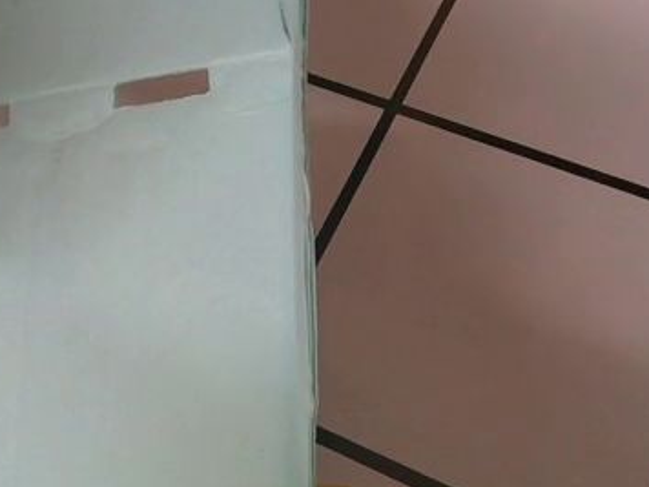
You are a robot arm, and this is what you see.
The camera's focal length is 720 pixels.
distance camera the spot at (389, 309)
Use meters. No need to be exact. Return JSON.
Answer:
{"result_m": 0.19}
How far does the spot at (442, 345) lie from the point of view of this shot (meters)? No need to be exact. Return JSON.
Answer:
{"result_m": 0.18}
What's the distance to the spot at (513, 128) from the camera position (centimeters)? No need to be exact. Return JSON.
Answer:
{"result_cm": 22}
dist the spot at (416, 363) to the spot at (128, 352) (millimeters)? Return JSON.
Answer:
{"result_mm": 78}
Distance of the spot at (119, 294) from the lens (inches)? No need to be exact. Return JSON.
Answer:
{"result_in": 5}
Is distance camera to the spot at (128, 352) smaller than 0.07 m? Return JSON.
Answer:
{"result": false}
